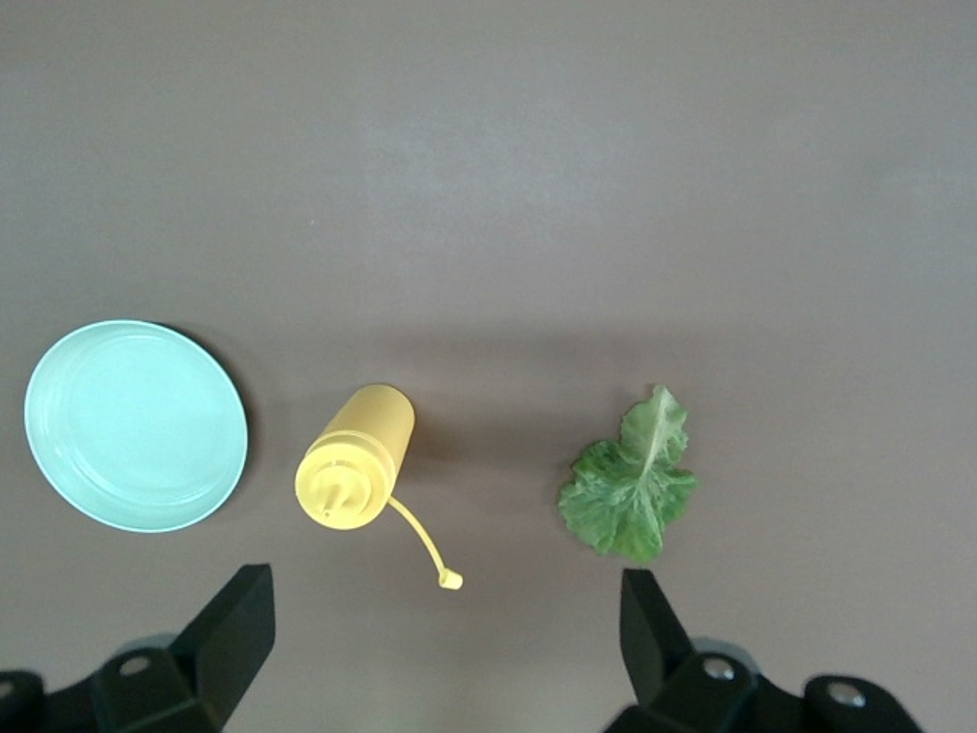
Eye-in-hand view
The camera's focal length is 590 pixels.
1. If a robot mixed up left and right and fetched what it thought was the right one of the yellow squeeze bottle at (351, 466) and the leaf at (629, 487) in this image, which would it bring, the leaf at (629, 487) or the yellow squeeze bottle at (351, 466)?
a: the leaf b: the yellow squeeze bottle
b
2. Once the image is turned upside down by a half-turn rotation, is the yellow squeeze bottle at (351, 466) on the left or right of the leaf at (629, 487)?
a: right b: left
a
